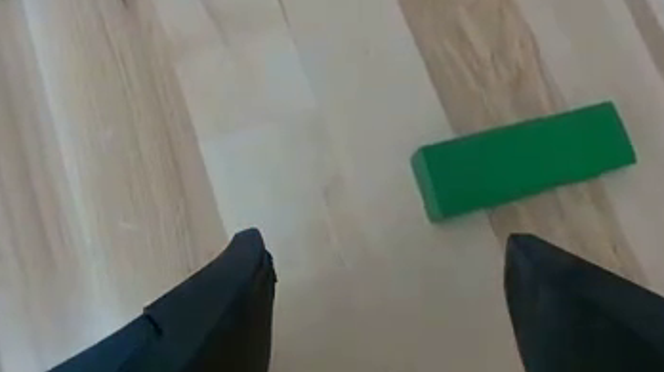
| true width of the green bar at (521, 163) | 25 millimetres |
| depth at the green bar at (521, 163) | 209 millimetres |
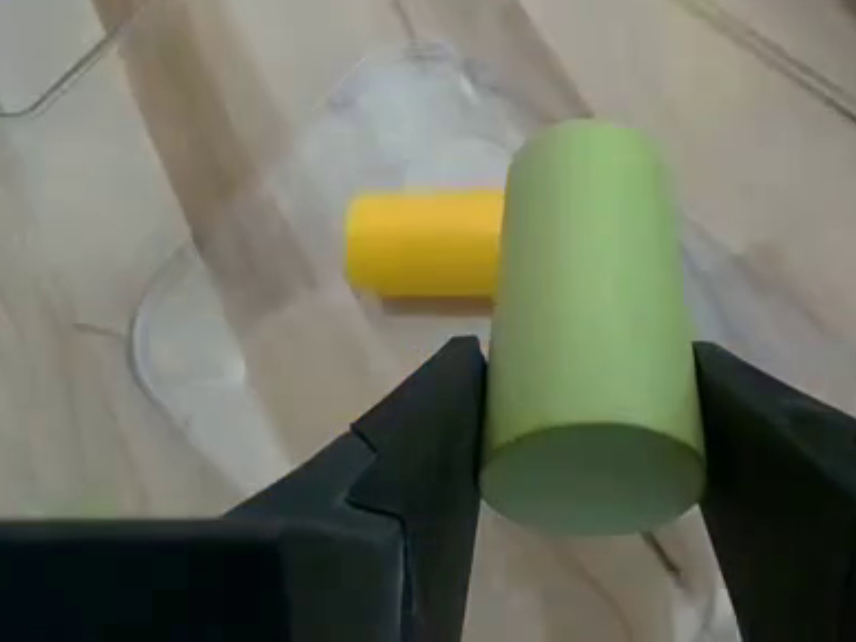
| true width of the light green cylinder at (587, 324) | 28 millimetres |
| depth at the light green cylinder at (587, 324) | 90 millimetres |
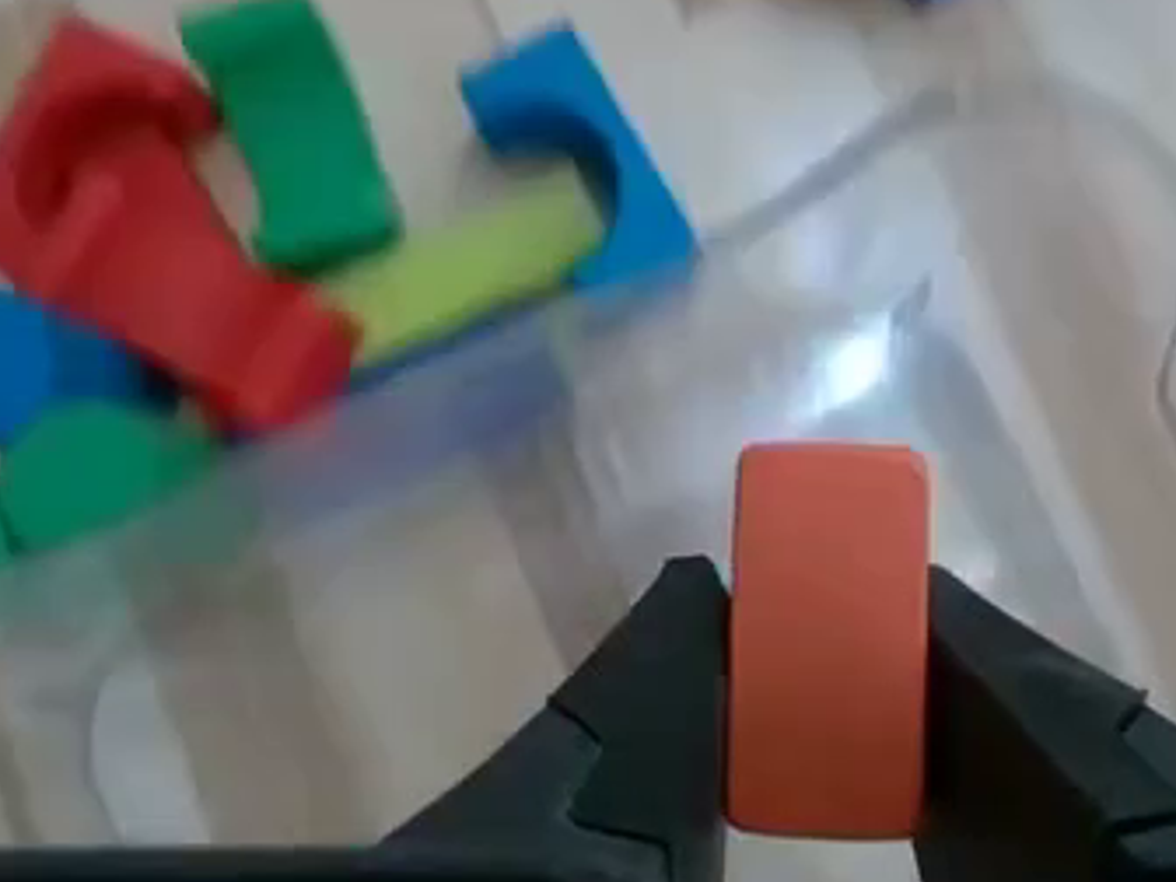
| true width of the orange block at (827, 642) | 16 millimetres |
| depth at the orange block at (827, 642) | 90 millimetres |
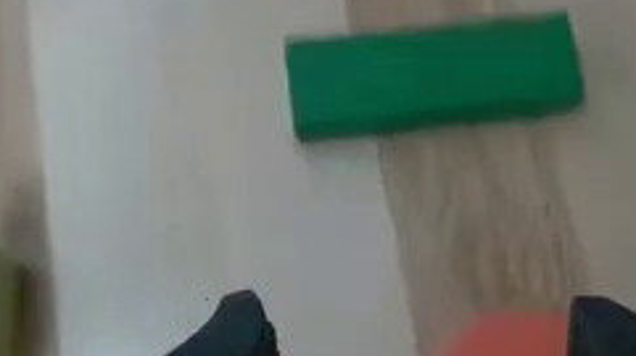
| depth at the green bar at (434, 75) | 217 millimetres |
